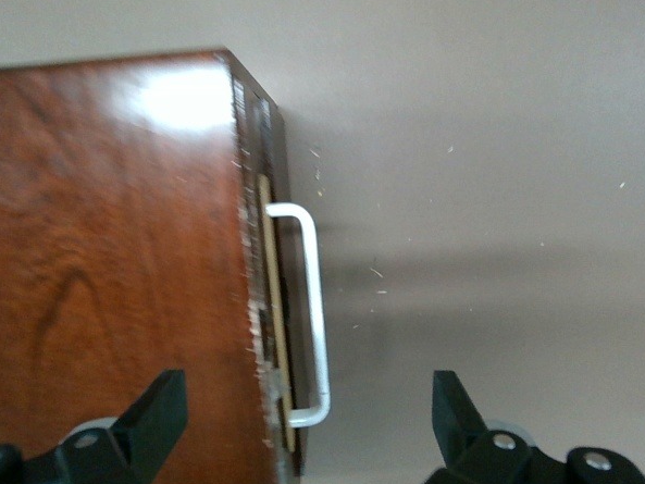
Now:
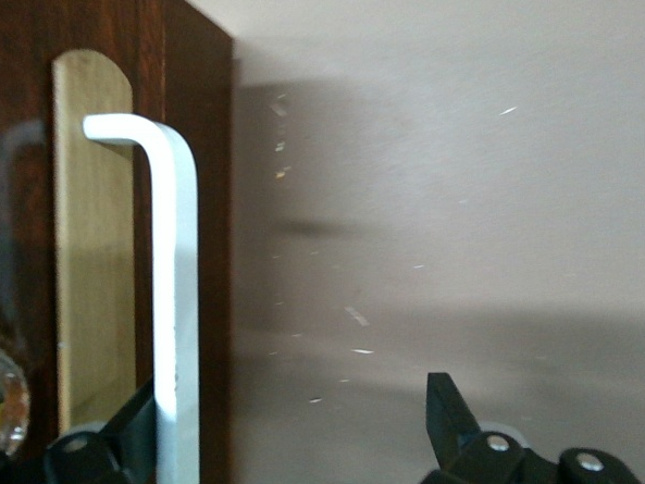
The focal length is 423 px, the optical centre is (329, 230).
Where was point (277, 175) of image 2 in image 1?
[319, 194]
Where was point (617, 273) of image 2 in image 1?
[505, 228]
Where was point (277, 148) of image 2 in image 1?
[317, 177]
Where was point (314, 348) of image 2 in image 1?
[352, 296]
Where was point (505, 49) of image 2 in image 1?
[443, 116]
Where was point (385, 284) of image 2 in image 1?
[390, 251]
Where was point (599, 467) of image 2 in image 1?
on the gripper
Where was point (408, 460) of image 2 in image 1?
[412, 346]
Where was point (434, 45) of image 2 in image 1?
[405, 113]
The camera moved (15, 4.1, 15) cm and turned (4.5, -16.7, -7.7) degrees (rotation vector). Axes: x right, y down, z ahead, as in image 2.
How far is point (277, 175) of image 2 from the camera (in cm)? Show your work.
Match in image 1: (319, 194)
Lens distortion: small
Corrected for the turn = (319, 194) rotated by (-4.5, 16.7, 7.7) degrees = (447, 234)
Parallax in x = 447 − 277 = 170 px
Pixels from centre = 447 − 329 = 118 px
Depth = (focal length × move right − pixels from centre × move ahead) ÷ parallax = (423 × 15 − 118 × 15) ÷ 170 = (6345 − 1770) ÷ 170 = 4575 ÷ 170 = 26.9 cm
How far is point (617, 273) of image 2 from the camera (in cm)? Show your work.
Match in image 1: (505, 228)
Lens distortion: small
Corrected for the turn = (505, 228) rotated by (-4.5, 16.7, 7.7) degrees = (672, 302)
Parallax in x = 672 − 617 = 55 px
Pixels from centre = 672 − 329 = 343 px
Depth = (focal length × move right − pixels from centre × move ahead) ÷ parallax = (423 × 15 − 343 × 15) ÷ 55 = (6345 − 5145) ÷ 55 = 1200 ÷ 55 = 21.8 cm
